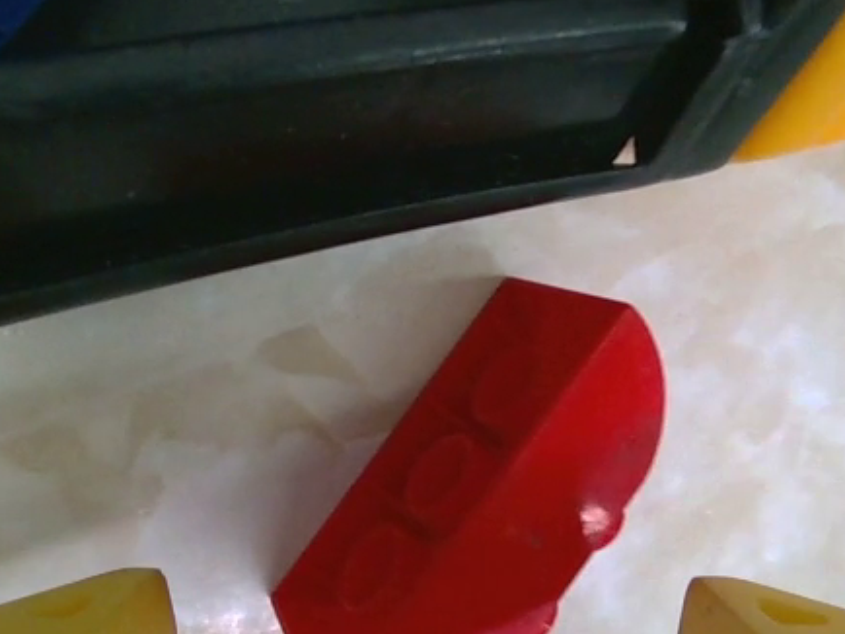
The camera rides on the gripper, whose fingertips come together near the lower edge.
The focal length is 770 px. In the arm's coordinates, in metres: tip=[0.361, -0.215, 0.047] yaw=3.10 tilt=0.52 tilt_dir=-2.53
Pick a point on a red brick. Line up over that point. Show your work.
Red brick: pixel (474, 502)
Going straight down, the gripper lands at: (427, 612)
Gap right in the image: about 0.006 m
Gap up in the image: about 0.012 m
Image right, in the arm's axes = (cos(yaw), sin(yaw)) = (cos(3.10), sin(3.10)) = (-0.999, 0.042)
Image up, in the arm's axes = (-sin(yaw), cos(yaw)) = (-0.042, -0.999)
Move = gap right * image right + gap up * image up = 0.006 * (-0.999, 0.042) + 0.012 * (-0.042, -0.999) = (-0.006, -0.012) m
Target = tip + move = (0.361, -0.215) + (-0.006, -0.012) = (0.355, -0.227) m
Distance to move = sqrt((-0.006)^2 + (-0.012)^2) = 0.013 m
Lined up before the move (within 0.02 m)? 0.013 < 0.02, so yes
